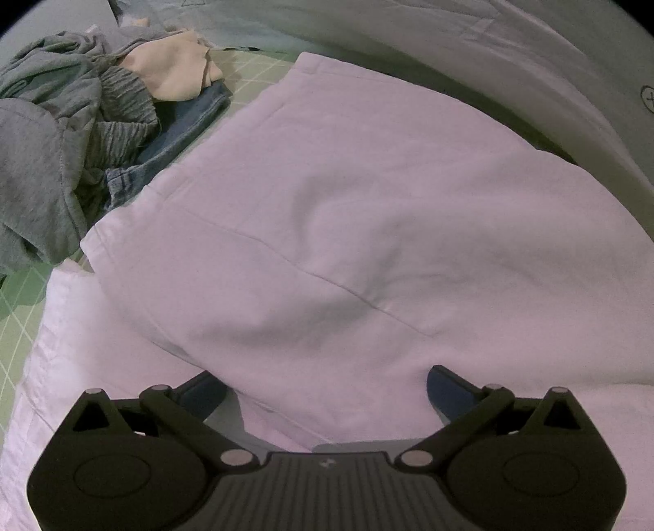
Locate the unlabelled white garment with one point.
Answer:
(348, 229)

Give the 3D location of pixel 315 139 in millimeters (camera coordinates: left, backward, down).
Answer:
(8, -211, -117)

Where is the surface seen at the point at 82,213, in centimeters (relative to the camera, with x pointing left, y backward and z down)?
(18.6, -17.0, -6.1)

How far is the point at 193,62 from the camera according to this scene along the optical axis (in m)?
0.21

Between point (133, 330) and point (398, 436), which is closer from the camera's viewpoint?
point (398, 436)

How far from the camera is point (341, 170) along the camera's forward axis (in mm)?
194

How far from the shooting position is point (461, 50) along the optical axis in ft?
0.59

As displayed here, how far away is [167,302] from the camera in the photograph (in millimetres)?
156

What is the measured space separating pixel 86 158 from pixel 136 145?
1.92 inches

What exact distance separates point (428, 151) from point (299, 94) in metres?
0.13

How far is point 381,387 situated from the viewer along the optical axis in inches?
5.40

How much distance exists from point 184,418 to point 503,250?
0.598 ft

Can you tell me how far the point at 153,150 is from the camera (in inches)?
8.01

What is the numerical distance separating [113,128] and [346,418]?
10.25 inches

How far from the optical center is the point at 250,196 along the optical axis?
0.609 ft

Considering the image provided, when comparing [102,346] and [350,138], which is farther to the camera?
[350,138]

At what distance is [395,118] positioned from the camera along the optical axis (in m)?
0.22
